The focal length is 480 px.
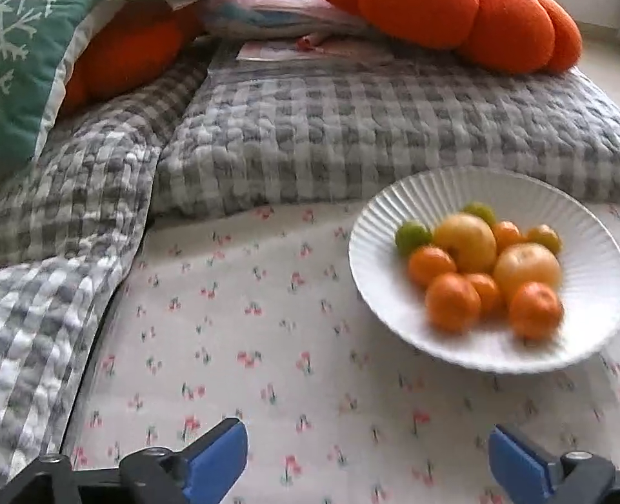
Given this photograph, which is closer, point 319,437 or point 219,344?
point 319,437

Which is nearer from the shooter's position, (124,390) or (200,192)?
(124,390)

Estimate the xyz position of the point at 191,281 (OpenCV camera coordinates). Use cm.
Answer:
(-10.0, 2.3, 39.6)

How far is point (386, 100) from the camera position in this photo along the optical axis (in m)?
0.467

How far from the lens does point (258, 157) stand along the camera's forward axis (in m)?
0.436

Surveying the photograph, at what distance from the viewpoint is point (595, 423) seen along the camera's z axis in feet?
0.866

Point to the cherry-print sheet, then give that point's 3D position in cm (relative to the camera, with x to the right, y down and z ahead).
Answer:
[280,342], at (-2.2, 6.5, 34.4)

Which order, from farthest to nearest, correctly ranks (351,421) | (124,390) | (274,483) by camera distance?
(124,390), (351,421), (274,483)

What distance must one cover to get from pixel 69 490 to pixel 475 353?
256 millimetres

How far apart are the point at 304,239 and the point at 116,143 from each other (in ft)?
0.700

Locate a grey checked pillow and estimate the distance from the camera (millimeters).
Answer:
[402, 135], 436 millimeters

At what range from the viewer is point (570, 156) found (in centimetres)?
42.1

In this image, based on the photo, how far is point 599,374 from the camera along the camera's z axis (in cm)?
28.9

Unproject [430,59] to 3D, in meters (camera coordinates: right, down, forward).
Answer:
(0.138, -0.239, 0.540)

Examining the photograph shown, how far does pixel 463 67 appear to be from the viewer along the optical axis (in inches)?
20.61

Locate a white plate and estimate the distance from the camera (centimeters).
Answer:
[596, 271], 32.1 centimeters

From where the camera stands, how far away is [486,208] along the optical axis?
367mm

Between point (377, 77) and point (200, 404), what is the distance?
1.272ft

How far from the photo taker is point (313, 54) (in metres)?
0.552

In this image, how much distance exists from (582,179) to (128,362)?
0.447 meters
